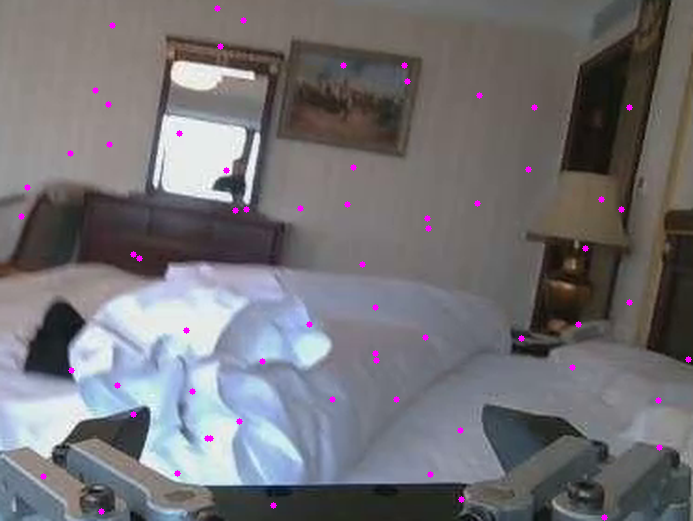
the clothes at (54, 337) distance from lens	1.25m
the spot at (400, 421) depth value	1.46m
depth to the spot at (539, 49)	4.44m
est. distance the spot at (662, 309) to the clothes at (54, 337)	2.19m
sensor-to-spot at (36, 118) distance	4.40m
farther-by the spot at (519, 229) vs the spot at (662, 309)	1.78m
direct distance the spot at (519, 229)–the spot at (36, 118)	3.04m
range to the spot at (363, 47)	4.42m
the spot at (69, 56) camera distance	4.38m
